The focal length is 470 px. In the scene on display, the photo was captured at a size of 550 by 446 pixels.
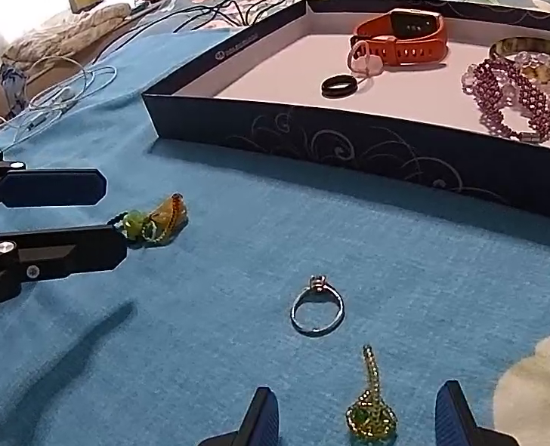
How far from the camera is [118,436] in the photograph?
138 millimetres

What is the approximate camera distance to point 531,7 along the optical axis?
484 millimetres

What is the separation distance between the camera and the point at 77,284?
204 mm

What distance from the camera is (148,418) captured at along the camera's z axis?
5.53 inches

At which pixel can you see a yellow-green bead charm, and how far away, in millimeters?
[152, 219], 211 millimeters

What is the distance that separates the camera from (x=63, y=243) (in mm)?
163

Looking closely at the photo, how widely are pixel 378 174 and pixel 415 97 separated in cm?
7.8

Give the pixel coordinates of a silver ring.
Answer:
(317,307)

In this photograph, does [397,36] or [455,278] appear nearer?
[455,278]

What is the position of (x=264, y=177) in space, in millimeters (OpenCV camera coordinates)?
(-6, -22, 226)

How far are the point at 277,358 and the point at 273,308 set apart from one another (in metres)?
0.021

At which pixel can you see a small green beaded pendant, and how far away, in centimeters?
[371,411], 11.7 centimeters

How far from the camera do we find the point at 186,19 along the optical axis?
0.931 meters

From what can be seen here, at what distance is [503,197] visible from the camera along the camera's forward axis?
167 mm

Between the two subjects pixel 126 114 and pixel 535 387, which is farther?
pixel 126 114

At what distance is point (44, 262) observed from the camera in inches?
6.05

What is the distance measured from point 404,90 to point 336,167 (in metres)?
0.084

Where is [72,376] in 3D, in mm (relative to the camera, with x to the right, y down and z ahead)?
(-82, 57, 163)

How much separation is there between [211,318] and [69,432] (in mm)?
69

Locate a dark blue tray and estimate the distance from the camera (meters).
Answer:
(427, 166), 0.181 meters

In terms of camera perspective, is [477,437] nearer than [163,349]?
Yes
